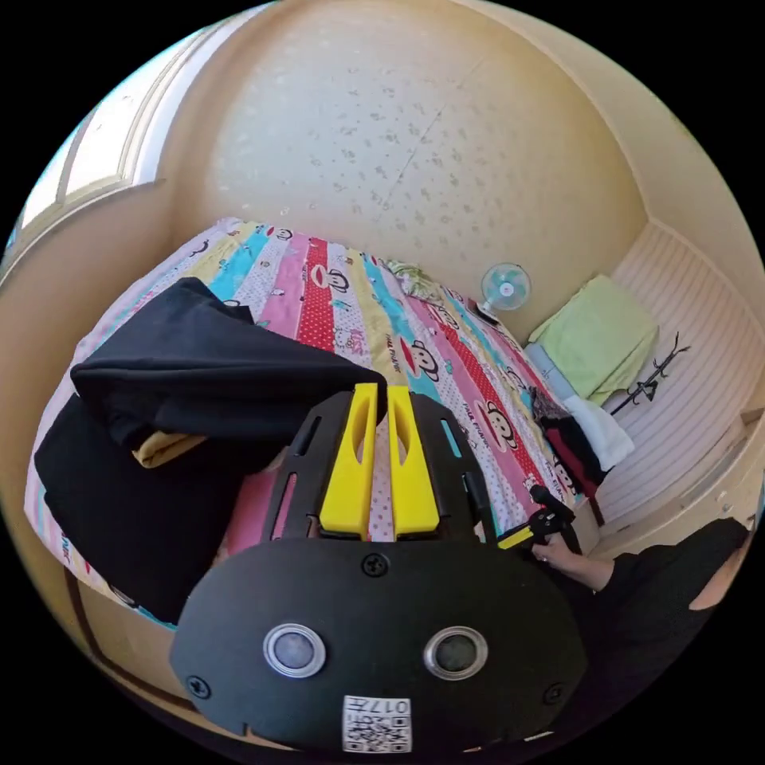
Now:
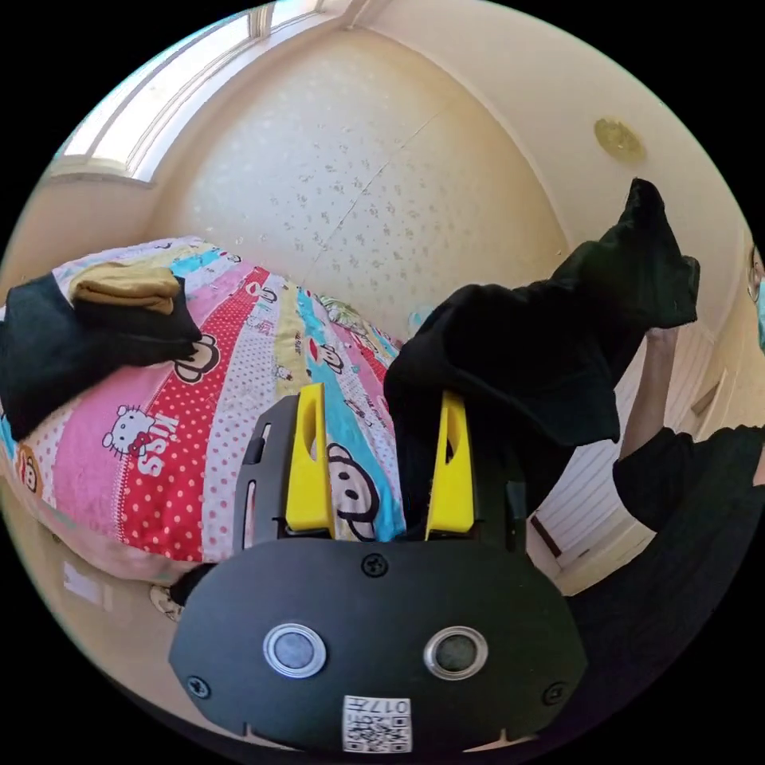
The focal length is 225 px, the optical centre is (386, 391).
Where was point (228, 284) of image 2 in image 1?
[292, 279]
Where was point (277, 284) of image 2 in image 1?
[340, 257]
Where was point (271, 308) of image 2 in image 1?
[349, 304]
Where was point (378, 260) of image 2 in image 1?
[448, 215]
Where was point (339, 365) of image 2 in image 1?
[434, 368]
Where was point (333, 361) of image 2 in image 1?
[428, 365]
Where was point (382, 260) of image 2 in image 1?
[452, 215]
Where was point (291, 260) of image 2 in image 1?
[349, 224]
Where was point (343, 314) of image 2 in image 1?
[417, 285]
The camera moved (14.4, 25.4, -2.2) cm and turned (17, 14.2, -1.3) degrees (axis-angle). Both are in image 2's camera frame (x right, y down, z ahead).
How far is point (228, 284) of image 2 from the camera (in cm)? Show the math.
Match in image 1: (292, 279)
Lens distortion: too large to triangulate
Depth ≈ 77.0 cm
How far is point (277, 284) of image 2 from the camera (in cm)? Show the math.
Match in image 1: (340, 257)
Lens distortion: too large to triangulate
Depth ≈ 119.3 cm
